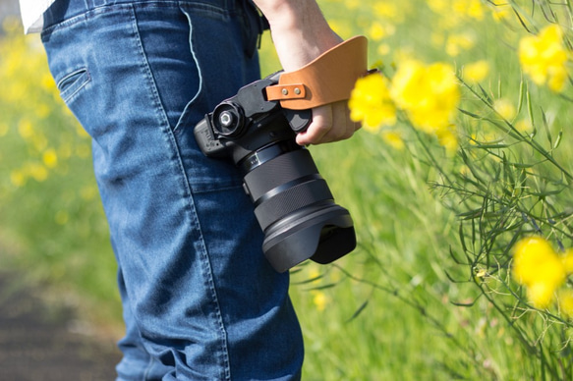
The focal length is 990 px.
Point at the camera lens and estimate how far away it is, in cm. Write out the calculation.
Location: (297, 210)
Endpoints: (263, 148), (326, 262)
Apparent size = sqrt((326 - 263)^2 + (262 - 148)^2) = 130 px
Actual size: about 13.5 cm
Distance = focal length * actual size / apparent size = 990 * 13.5 / 130 = 102.8 cm
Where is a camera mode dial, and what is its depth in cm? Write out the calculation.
Location: (228, 120)
Endpoints: (225, 102), (231, 136)
Apparent size = sqrt((231 - 225)^2 + (136 - 102)^2) = 35 px
Actual size: about 3.6 cm
Distance = focal length * actual size / apparent size = 990 * 3.6 / 35 = 101.8 cm
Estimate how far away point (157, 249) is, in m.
1.04
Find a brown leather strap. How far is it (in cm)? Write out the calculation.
Location: (322, 77)
Endpoints: (268, 99), (367, 52)
Apparent size = sqrt((367 - 268)^2 + (99 - 52)^2) = 110 px
Actual size: about 10.8 cm
Distance = focal length * actual size / apparent size = 990 * 10.8 / 110 = 97.2 cm
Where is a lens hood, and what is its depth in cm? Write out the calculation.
Location: (310, 237)
Endpoints: (263, 250), (353, 225)
Apparent size = sqrt((353 - 263)^2 + (250 - 225)^2) = 93 px
Actual size: about 9.5 cm
Distance = focal length * actual size / apparent size = 990 * 9.5 / 93 = 101.1 cm
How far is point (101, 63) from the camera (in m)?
1.03
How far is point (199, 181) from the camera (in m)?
1.03
